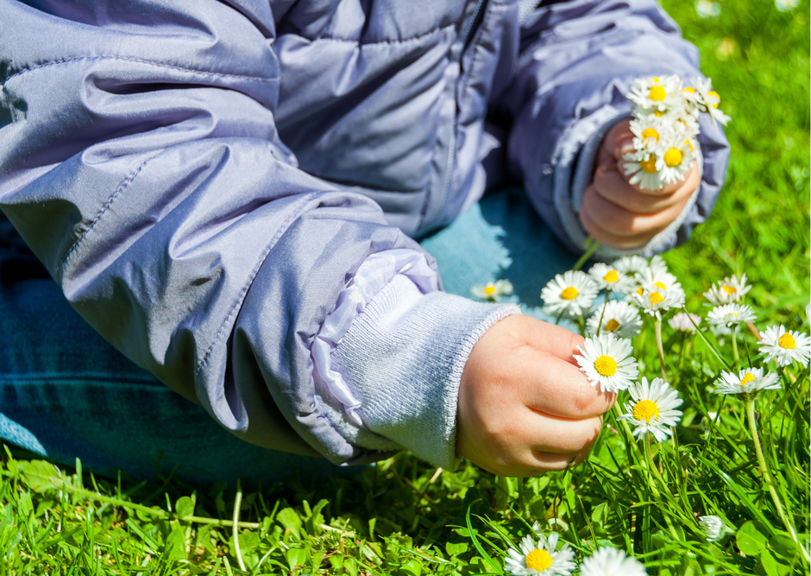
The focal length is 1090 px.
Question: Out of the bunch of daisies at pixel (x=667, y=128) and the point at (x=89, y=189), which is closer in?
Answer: The point at (x=89, y=189)

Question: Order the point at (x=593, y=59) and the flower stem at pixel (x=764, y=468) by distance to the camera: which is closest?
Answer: The flower stem at pixel (x=764, y=468)

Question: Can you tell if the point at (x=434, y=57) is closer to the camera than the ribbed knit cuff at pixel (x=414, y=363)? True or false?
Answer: False

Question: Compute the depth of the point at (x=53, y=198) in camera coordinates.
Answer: 40.3 cm

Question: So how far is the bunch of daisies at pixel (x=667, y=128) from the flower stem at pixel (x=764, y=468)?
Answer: 15.6 cm

